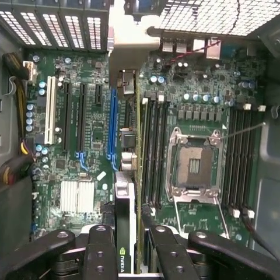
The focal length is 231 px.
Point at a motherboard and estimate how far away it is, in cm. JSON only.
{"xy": [90, 135], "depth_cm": 30.7}
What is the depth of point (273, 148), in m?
0.298
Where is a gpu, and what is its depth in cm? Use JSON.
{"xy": [125, 204], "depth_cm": 12.9}
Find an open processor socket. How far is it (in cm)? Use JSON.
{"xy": [192, 165], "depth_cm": 31.5}
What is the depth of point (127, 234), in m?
0.127
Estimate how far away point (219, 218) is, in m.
0.321
